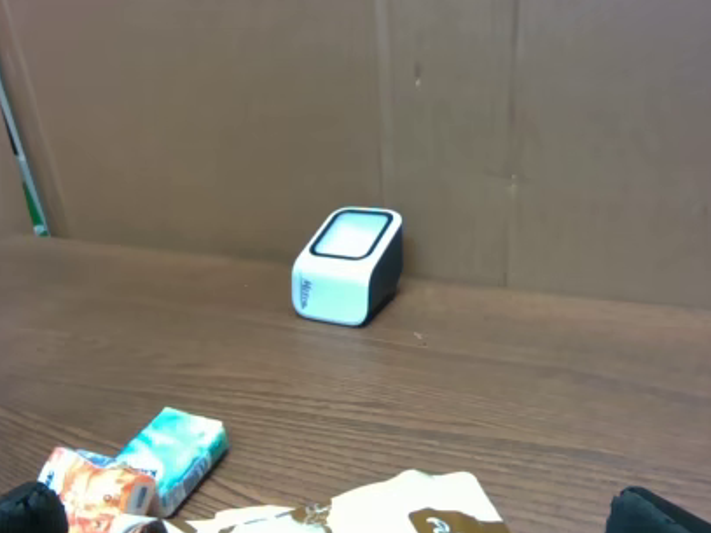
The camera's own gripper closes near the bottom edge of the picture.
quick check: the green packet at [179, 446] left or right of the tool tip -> left
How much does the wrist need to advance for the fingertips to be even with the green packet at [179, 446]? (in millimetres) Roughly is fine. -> 232 mm
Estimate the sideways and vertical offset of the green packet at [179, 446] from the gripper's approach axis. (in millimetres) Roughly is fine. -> left: 108 mm, down: 171 mm
